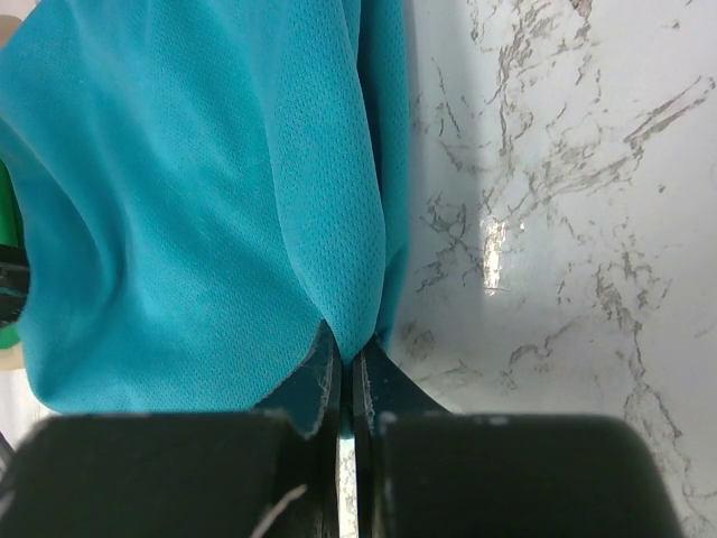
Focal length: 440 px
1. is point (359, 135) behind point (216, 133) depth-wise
nope
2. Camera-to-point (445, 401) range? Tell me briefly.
Somewhere near 5.5 in.
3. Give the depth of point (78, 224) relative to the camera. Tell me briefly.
Roughly 7.8 in.
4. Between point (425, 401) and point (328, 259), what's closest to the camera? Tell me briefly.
Point (425, 401) is nearer.
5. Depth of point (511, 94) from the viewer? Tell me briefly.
4.6 in.
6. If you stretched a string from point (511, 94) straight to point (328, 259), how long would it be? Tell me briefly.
~2.6 in
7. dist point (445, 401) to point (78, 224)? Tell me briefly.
7.0 in
